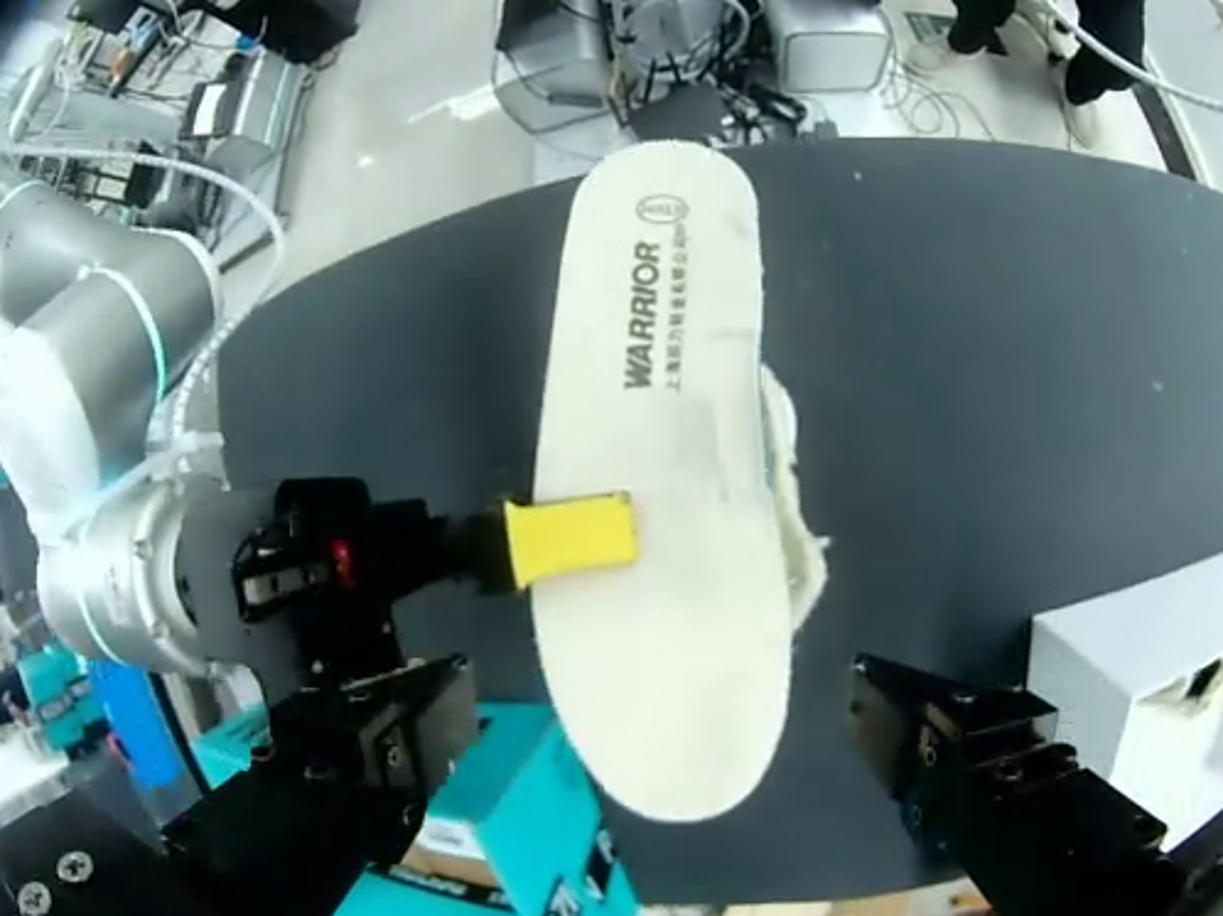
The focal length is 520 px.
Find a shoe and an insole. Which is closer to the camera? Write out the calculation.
Shoe: at (787, 487), depth ≈ 28.0 cm
Insole: at (659, 497), depth ≈ 16.1 cm
Depths: 16.1 < 28.0
Closer to the camera: insole
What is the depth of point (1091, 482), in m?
0.298
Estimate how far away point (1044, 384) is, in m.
0.299
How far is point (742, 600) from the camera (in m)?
0.159
